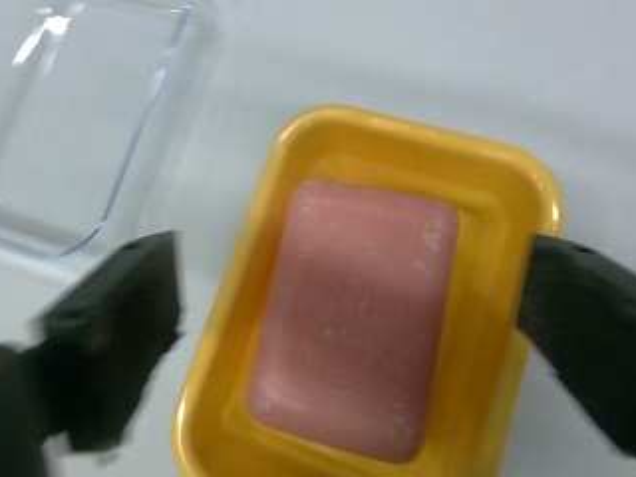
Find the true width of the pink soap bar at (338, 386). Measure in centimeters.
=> 4.9 centimeters
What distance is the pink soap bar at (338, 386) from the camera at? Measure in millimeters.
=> 119 millimeters
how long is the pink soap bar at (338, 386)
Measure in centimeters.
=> 7.4 centimeters
